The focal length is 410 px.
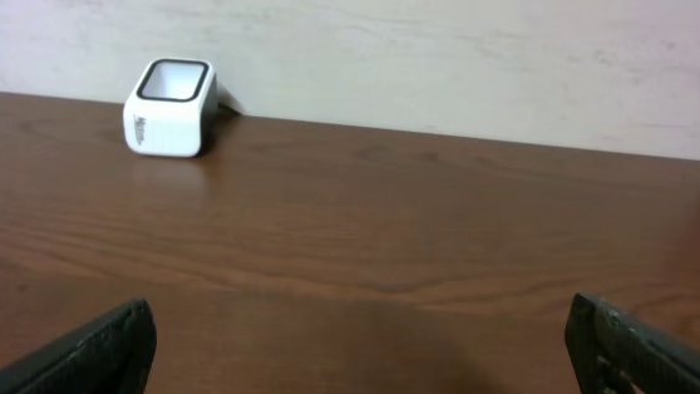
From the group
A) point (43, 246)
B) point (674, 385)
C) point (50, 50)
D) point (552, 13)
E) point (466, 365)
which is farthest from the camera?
point (50, 50)

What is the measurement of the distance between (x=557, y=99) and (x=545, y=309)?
1.146 ft

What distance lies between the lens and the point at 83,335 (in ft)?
0.252

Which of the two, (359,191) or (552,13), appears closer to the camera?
(359,191)

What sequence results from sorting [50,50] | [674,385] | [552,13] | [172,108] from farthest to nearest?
[50,50]
[552,13]
[172,108]
[674,385]

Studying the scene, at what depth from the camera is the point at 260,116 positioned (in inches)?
23.78

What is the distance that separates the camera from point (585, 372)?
87mm

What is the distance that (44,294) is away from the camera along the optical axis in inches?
11.92

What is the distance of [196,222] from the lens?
0.386 m

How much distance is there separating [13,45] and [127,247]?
1.480 feet

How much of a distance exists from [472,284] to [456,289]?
17 millimetres

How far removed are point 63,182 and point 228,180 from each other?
0.168 m

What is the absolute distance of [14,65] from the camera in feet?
1.934

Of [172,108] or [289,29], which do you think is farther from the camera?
[289,29]

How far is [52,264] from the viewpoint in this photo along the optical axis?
1.077ft

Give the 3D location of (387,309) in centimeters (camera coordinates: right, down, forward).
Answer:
(2.9, 8.6, 31.5)

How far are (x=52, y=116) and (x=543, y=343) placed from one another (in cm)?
64.5

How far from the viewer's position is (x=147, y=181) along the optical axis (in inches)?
17.20

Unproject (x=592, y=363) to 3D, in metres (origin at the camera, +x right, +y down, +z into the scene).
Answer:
(0.050, 0.034, 0.084)

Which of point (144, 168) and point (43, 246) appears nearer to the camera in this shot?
point (43, 246)

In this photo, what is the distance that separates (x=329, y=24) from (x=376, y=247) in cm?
31.8

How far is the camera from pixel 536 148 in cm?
58.7

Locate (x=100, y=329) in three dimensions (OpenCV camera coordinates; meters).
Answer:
(-0.048, 0.026, 0.080)
